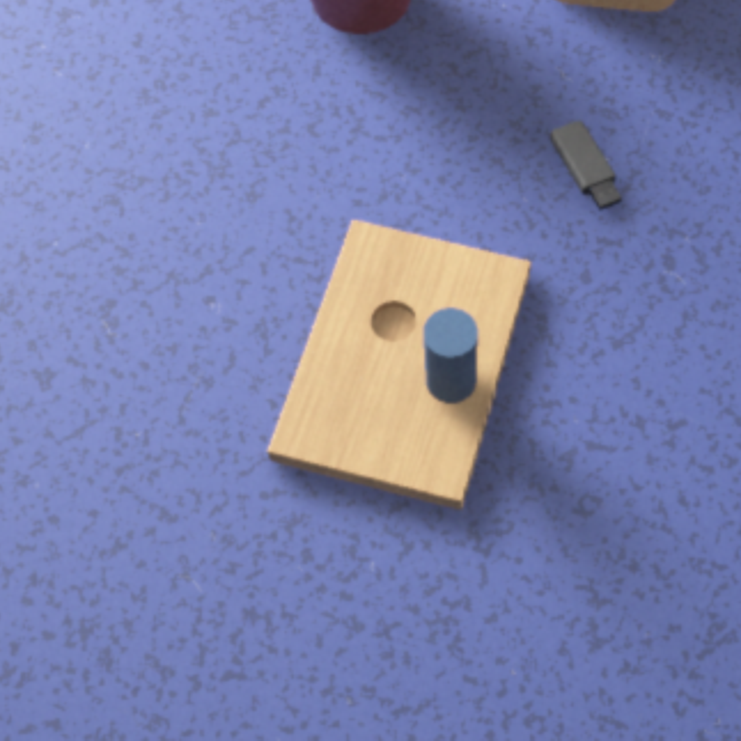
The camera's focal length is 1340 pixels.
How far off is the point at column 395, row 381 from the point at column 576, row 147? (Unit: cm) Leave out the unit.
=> 15.6
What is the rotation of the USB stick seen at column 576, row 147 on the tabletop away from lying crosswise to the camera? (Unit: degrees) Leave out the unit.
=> 67
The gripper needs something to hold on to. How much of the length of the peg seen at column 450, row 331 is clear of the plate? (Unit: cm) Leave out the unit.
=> 4.8
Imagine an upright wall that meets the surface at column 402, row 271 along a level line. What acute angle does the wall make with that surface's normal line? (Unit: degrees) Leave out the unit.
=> 0
